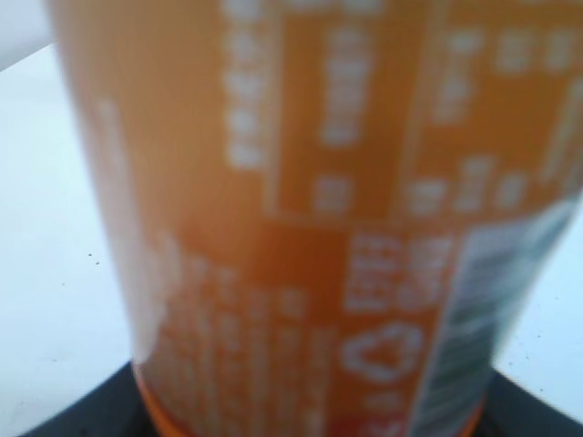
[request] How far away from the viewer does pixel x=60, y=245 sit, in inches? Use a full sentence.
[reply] The range from the camera to pixel x=60, y=245 is 9.5 in.
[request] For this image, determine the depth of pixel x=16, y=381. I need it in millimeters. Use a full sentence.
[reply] Pixel x=16, y=381 lies at roughly 174 mm from the camera.
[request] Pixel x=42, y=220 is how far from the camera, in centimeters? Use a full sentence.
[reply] Pixel x=42, y=220 is at a depth of 25.9 cm.
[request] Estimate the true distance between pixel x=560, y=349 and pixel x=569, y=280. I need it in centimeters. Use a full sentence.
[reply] The direct distance between pixel x=560, y=349 and pixel x=569, y=280 works out to 4.3 cm.
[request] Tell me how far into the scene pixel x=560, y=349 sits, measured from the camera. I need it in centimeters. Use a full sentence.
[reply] The camera sees pixel x=560, y=349 at a depth of 18.0 cm.
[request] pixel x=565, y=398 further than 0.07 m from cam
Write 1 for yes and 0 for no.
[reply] 1
